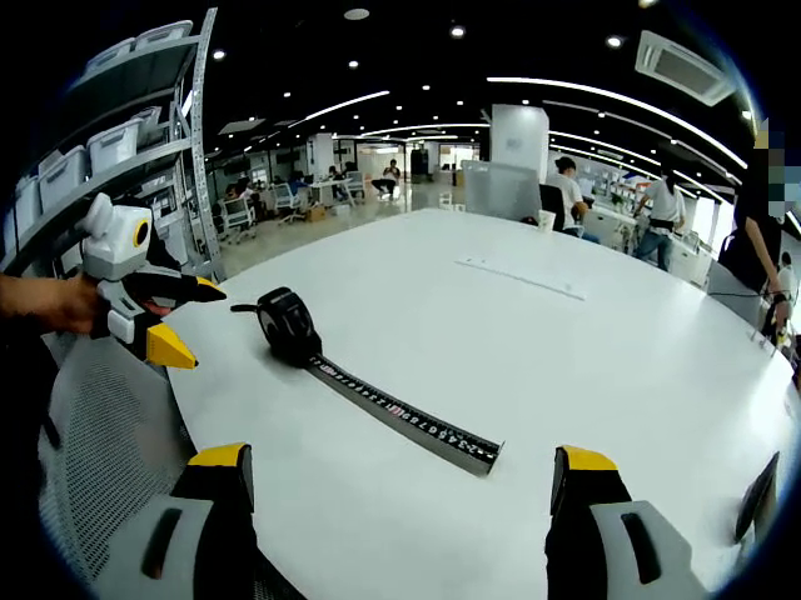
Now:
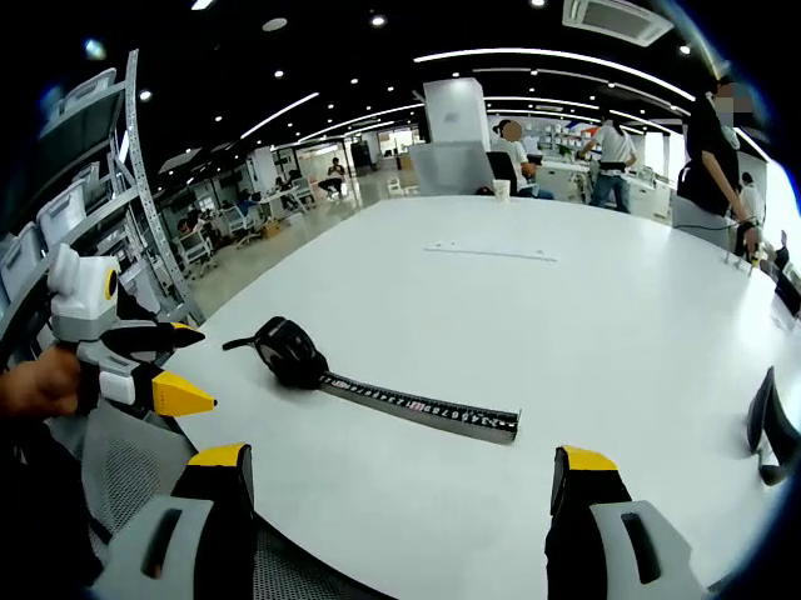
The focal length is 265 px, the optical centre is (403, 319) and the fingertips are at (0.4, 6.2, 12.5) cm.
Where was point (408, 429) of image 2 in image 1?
[384, 433]
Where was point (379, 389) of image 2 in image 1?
[364, 384]
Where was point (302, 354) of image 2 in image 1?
[297, 329]
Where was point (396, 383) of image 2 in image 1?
[384, 383]
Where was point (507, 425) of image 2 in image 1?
[485, 454]
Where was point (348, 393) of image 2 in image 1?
[333, 380]
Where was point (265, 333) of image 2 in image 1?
[268, 300]
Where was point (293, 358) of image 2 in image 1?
[288, 331]
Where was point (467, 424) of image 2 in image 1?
[443, 443]
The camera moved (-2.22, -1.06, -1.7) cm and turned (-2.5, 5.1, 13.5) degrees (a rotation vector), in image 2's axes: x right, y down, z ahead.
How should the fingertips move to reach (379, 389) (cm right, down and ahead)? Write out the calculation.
Match in image 1: (364, 384)
Lens distortion: small
Without the rotation = (364, 384) rotated by (2.5, -5.1, -13.5) degrees = (355, 383)
Parallax in x = 355 - 379 = -24 px
Pixels from centre = 355 - 403 = -48 px
Depth = (focal length * move right - pixels from centre * move ahead) / parallax = (265 * (-2.22) - (-48) * (-1.7)) / (-24) = (-588.3 - 81.6) / (-24) = -669.9 / (-24) = 27.9 cm
Right of the camera ≈ -2.6 cm
Down from the camera ≈ 7.6 cm
Offset = (right, down, depth) - fingertips = (-2.6, 7.6, 27.9) - (0.4, 6.2, 12.5) = (-3.0, 1.4, 15.4) cm
Is that point where the fingertips would close? no
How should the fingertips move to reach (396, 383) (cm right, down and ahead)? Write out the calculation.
Match in image 1: (384, 383)
Lens distortion: small
Without the rotation = (384, 383) rotated by (2.5, -5.1, -13.5) degrees = (375, 377)
Parallax in x = 375 - 396 = -21 px
Pixels from centre = 375 - 403 = -28 px
Depth = (focal length * move right - pixels from centre * move ahead) / parallax = (265 * (-2.22) - (-28) * (-1.7)) / (-21) = (-588.3 - 47.6) / (-21) = -635.9 / (-21) = 30.3 cm
Right of the camera ≈ -0.9 cm
Down from the camera ≈ 7.5 cm
Offset = (right, down, depth) - fingertips = (-0.9, 7.5, 30.3) - (0.4, 6.2, 12.5) = (-1.3, 1.3, 17.8) cm
Is that point where the fingertips would close? no
